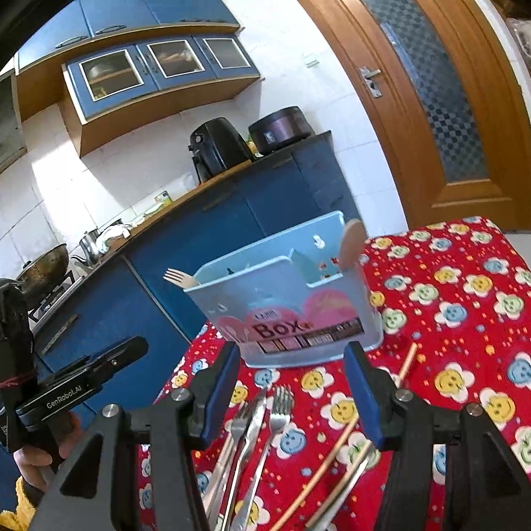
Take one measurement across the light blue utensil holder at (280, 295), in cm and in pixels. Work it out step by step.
Physical size ≈ 15.6 cm
Edges: (259, 241), (305, 364)
Size in the image = sqrt((305 - 259)^2 + (364 - 241)^2) = 131 px
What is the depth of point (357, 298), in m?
0.235
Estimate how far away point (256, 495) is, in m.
0.171
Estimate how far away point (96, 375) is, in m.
0.136
